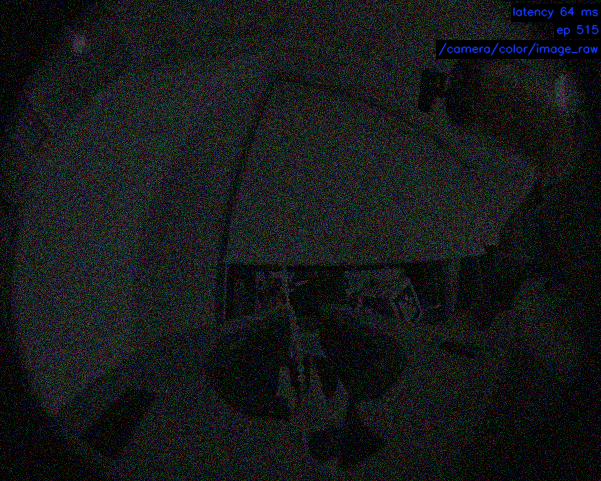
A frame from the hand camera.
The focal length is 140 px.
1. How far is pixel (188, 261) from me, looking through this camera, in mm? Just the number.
196
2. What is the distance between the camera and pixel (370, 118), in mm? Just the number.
675
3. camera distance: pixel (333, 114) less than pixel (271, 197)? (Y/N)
N
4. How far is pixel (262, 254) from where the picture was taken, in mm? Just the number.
326
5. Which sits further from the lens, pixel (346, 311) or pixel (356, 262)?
pixel (356, 262)
